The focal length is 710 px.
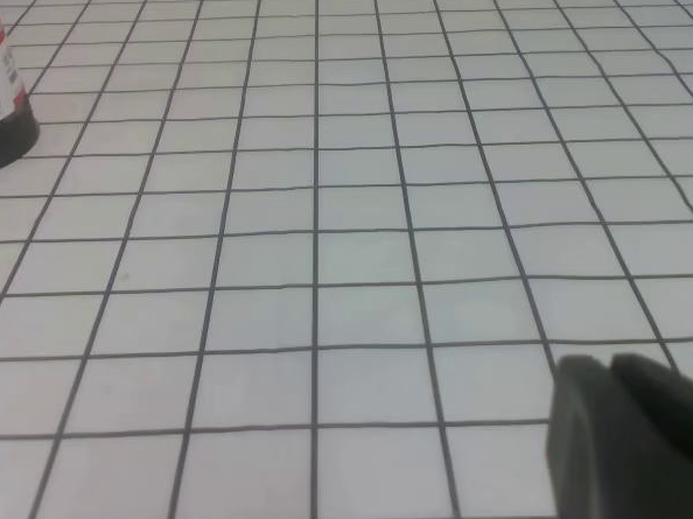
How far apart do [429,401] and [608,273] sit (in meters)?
0.10

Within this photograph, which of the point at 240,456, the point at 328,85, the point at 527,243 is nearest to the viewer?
the point at 240,456

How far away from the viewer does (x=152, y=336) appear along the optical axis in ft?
0.84

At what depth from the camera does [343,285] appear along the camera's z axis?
27.7cm

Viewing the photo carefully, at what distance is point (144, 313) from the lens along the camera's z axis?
0.27 meters

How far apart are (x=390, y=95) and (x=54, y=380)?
0.796 feet

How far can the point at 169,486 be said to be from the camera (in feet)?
0.69

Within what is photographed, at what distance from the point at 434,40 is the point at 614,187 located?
178 millimetres

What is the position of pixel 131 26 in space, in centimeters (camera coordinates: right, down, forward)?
(-14.3, -15.5, 47.9)

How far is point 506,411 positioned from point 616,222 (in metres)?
0.12

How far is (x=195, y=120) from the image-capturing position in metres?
0.38

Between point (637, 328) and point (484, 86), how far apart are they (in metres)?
0.19

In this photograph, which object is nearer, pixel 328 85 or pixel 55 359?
pixel 55 359

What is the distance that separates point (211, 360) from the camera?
24.7 cm

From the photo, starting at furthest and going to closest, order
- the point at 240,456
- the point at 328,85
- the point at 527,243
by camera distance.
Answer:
the point at 328,85 > the point at 527,243 > the point at 240,456

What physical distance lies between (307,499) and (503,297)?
112 mm

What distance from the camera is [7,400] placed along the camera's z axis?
0.23 m

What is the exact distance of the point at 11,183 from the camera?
333 millimetres

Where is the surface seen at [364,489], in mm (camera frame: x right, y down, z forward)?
(5, 68, 209)

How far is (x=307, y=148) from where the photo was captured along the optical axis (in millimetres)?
356

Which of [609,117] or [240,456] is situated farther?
[609,117]

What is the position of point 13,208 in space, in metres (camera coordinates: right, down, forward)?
(-0.149, -0.023, 0.318)

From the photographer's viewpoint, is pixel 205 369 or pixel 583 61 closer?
pixel 205 369
